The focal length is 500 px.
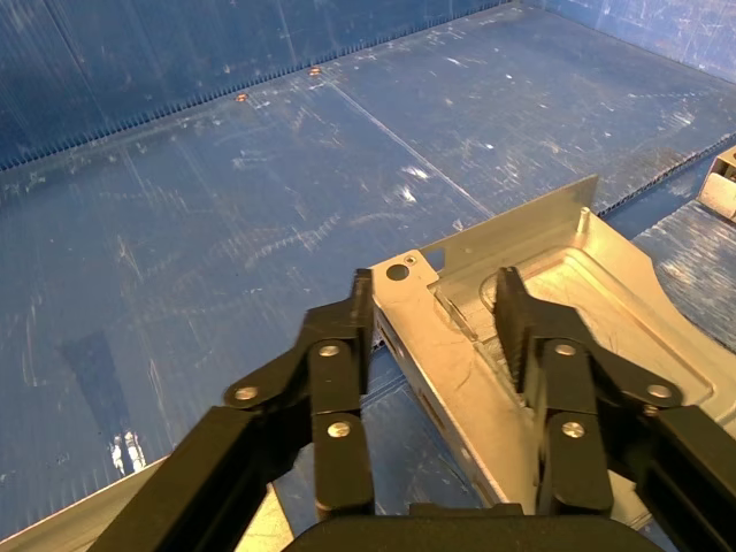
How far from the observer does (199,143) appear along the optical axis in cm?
30.2

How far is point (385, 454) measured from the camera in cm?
16.1

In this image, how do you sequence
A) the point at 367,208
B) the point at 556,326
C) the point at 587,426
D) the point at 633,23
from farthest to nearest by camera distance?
1. the point at 633,23
2. the point at 367,208
3. the point at 556,326
4. the point at 587,426

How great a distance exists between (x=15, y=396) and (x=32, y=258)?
0.263 feet

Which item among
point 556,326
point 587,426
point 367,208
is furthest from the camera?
point 367,208

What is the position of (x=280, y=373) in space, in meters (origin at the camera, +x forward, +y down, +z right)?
(0.117, 0.022, -0.020)

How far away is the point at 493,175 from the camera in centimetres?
25.2

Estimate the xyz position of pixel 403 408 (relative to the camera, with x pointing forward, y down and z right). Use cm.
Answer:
(17.1, 4.6, 1.2)

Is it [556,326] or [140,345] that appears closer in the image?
[556,326]

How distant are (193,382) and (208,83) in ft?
0.708

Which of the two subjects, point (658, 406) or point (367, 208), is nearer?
point (658, 406)

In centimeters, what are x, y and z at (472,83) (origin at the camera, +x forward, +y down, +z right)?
(32.0, -12.4, 6.8)

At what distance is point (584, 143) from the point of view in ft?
0.863

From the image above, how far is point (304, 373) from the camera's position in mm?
121

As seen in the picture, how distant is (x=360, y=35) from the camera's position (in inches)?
14.11

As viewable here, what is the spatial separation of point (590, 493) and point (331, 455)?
0.044 m

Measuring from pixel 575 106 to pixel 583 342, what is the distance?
8.55 inches

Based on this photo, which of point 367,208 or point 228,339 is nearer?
point 228,339

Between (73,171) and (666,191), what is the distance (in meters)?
0.317

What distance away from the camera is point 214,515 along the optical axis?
8.9cm

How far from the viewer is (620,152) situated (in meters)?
0.254

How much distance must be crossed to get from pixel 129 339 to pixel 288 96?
192mm

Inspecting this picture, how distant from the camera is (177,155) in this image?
29.5 centimetres
